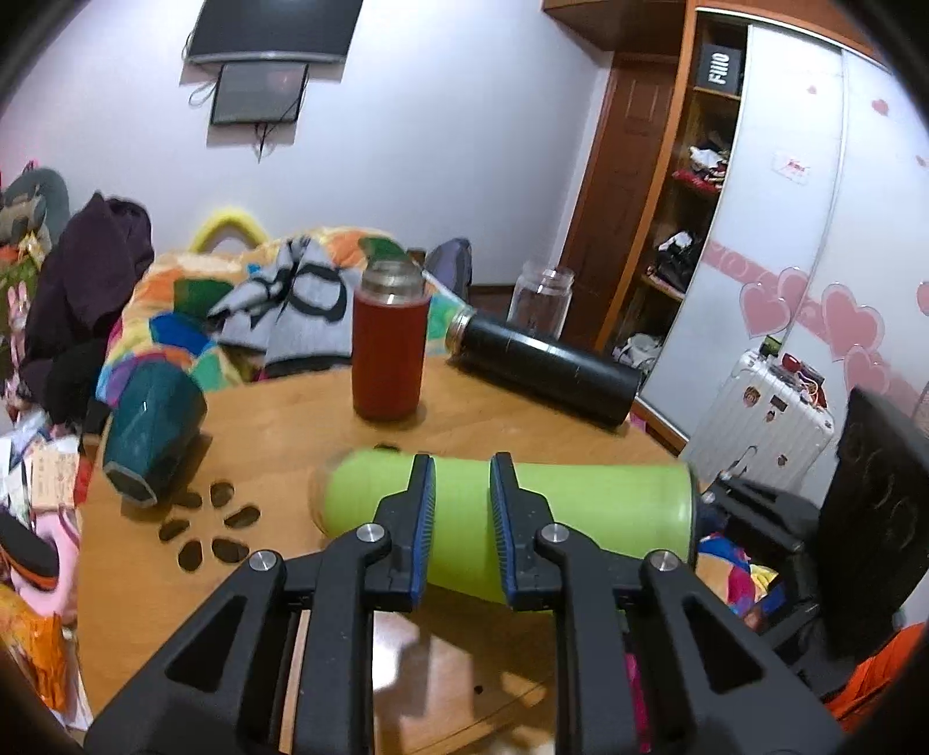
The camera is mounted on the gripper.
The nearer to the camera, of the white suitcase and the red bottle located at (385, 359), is the red bottle.
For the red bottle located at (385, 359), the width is 5.7 centimetres.
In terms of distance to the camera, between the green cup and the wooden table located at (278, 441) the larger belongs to the wooden table.
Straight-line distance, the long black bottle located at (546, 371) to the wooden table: 25.6 centimetres.
